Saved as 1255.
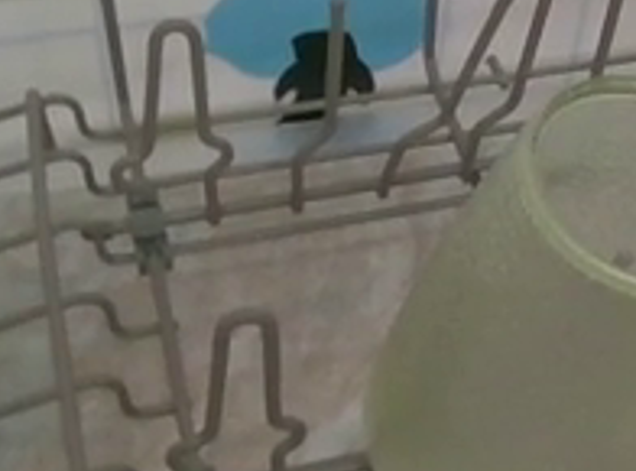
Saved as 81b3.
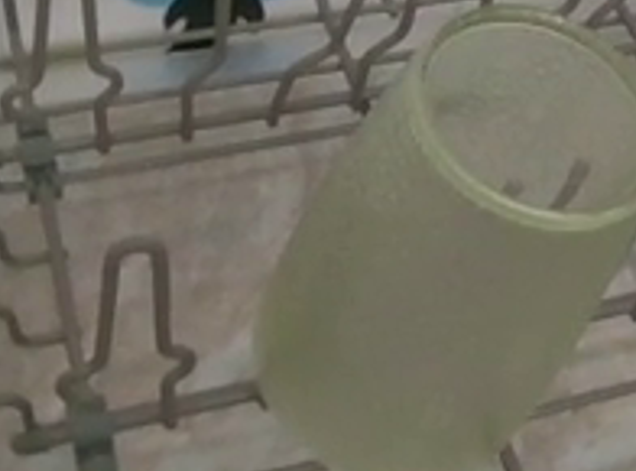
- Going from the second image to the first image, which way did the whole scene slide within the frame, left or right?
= right
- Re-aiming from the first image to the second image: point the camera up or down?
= down
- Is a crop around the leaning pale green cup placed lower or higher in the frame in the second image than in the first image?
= higher
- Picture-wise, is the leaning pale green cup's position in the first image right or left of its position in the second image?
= right
